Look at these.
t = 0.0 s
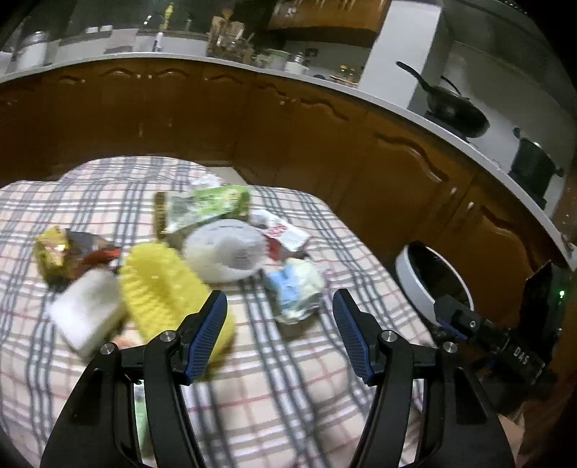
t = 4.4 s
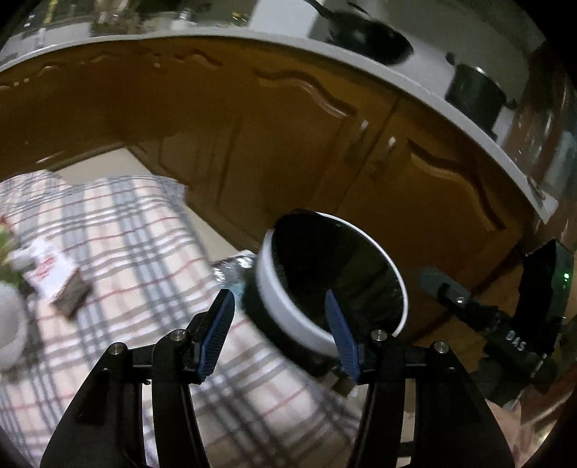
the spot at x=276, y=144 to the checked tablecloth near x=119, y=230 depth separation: 36.7 centimetres
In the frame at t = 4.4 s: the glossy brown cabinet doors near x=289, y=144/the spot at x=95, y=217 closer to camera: the spot at x=95, y=217
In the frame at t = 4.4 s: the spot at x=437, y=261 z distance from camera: 46.3 centimetres
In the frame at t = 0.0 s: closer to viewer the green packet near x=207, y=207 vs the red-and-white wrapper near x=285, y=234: the green packet
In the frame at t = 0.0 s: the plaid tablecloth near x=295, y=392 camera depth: 16.0 centimetres
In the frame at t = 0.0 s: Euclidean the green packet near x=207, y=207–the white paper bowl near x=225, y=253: 7.0 centimetres
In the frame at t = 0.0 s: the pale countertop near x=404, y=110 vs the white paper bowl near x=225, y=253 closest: the white paper bowl
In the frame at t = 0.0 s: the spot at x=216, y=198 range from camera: 25.8 centimetres
